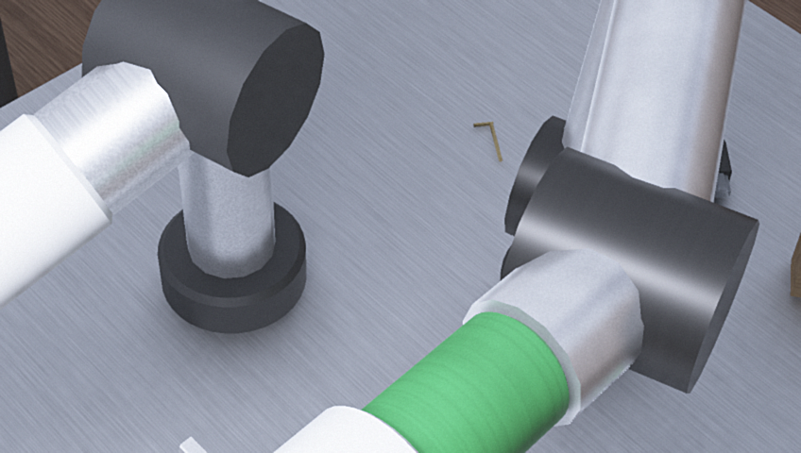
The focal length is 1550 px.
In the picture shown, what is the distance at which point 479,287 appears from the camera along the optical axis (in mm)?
998

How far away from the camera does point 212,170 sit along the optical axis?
87.8 cm

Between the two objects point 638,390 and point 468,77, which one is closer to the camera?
point 638,390

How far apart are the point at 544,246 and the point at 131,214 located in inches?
19.14

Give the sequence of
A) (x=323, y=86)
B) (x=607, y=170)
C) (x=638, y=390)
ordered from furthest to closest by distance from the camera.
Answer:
(x=323, y=86), (x=638, y=390), (x=607, y=170)

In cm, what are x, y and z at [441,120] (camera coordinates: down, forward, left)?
(-7.5, 109.4, -2.9)

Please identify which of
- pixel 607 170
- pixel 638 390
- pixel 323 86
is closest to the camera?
pixel 607 170

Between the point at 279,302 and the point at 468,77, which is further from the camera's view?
the point at 468,77

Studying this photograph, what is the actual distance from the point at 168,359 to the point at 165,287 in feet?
0.148

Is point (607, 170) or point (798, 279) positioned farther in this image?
point (798, 279)

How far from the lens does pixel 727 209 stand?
613 mm

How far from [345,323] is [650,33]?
1.223ft

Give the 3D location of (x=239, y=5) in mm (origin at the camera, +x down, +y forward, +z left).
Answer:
(-92, 643, 67)

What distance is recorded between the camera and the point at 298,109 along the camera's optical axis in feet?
2.216

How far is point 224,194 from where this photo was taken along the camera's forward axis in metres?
0.894

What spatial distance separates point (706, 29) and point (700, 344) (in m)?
0.152

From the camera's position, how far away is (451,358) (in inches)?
22.15

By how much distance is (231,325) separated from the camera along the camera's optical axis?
0.957 meters

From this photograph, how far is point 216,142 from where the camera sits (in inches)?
24.99

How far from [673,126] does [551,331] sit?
117 millimetres

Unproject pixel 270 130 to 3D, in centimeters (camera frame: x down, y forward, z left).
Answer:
(-4.1, 66.1, 5.5)

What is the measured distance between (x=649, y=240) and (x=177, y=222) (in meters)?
0.452

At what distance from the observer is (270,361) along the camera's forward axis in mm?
955
